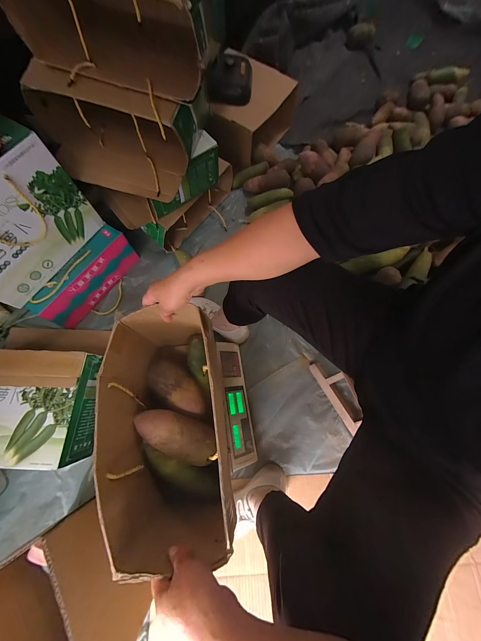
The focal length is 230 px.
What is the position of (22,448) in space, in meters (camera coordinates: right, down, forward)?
(-0.504, 0.296, 0.531)

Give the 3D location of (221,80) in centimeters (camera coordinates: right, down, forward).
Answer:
(-6.8, -86.7, 82.9)

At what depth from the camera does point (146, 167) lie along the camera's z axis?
0.647m

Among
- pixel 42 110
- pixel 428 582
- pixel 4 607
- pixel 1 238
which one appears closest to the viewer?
pixel 428 582

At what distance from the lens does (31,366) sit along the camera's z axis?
0.586 m

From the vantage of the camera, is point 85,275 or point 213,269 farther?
point 85,275

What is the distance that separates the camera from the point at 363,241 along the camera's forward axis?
9.97 inches

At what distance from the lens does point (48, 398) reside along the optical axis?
567mm

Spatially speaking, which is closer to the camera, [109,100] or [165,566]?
[165,566]

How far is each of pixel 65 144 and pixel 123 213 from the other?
0.210 metres

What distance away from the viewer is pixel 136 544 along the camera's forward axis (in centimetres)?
32.2

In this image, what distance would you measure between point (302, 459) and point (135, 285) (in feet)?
2.514

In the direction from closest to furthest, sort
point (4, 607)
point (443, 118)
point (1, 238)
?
point (4, 607)
point (1, 238)
point (443, 118)

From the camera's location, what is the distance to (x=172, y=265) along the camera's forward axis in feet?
2.842

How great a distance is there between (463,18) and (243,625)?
2739 mm

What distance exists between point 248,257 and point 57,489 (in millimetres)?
811

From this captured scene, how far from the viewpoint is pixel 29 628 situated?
0.423m

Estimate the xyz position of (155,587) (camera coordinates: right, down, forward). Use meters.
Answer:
(-0.101, 0.319, 0.274)

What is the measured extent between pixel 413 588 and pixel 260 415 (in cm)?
43.8

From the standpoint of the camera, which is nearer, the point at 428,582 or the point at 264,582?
the point at 428,582

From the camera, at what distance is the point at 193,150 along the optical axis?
25.71 inches

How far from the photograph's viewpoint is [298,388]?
713mm

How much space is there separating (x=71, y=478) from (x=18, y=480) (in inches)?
5.17
